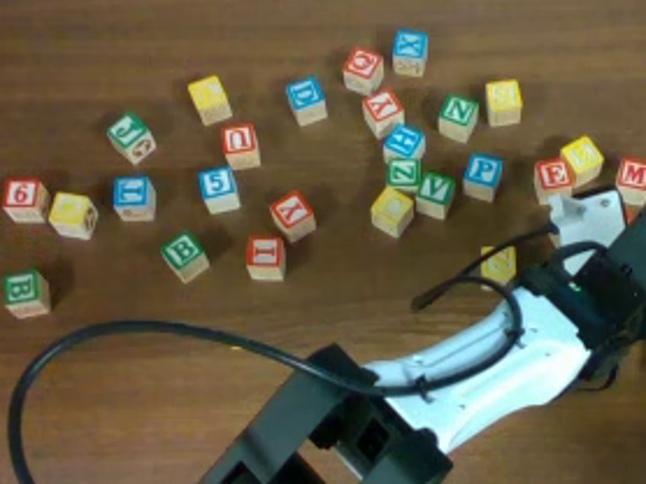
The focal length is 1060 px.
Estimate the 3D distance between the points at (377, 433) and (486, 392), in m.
0.07
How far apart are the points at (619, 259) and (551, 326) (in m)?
0.11
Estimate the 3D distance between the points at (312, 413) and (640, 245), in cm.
29.8
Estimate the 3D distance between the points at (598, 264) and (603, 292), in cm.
2.0
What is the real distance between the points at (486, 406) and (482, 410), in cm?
0.5
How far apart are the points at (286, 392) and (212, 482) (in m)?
0.06
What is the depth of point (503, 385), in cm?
59.3
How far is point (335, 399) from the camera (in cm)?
52.5
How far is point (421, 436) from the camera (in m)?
0.53
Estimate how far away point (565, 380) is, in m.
0.66
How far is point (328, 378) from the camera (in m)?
0.53
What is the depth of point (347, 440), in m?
0.56
